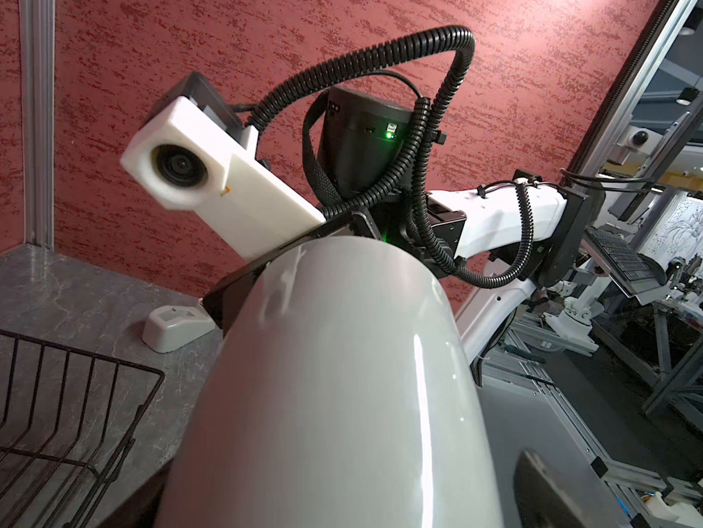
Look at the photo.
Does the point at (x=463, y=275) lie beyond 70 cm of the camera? No
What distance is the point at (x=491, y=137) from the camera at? About 69.0 cm
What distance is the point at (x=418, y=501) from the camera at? About 5.8 cm
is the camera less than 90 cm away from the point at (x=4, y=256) Yes
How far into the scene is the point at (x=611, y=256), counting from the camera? About 68.1 cm
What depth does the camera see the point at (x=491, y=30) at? About 62.5 cm
